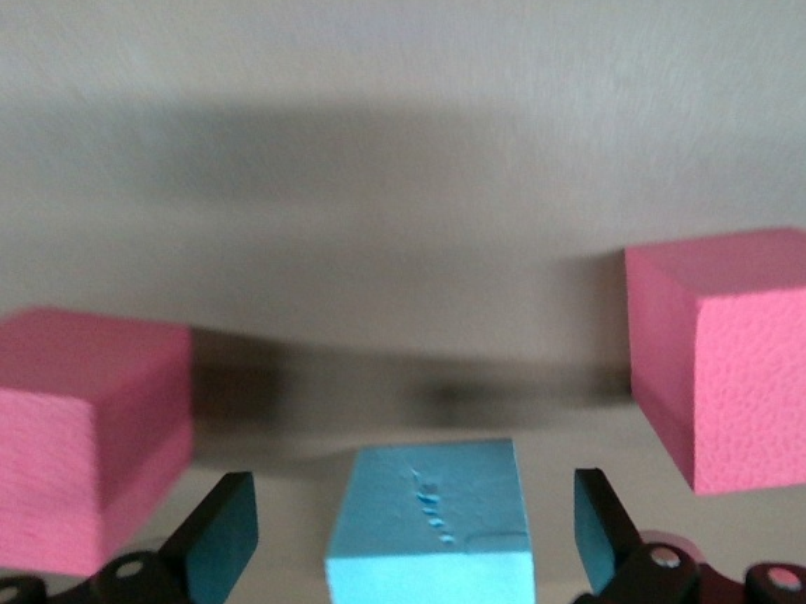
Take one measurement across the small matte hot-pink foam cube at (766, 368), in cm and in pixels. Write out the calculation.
True span ≈ 8.2 cm
Endpoints: (759, 231), (773, 486)
Span in pixels = √((773 - 759)² + (486 - 231)²) = 255 px
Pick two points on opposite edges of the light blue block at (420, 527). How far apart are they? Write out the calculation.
True span ≈ 6.2 cm
Endpoints: (335, 527), (527, 527)
Span in pixels = 527 - 335 = 192 px
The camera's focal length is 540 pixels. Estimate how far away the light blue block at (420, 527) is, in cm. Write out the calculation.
Depth = focal length × true span / span in pixels = 540 × 6.2 / 192 = 17.4 cm
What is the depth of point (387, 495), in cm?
18.8
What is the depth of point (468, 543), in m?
0.17
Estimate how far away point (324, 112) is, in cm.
18.0
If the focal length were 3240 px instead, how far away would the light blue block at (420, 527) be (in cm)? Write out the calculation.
Depth = focal length × true span / span in pixels = 3240 × 6.2 / 192 = 104.6 cm
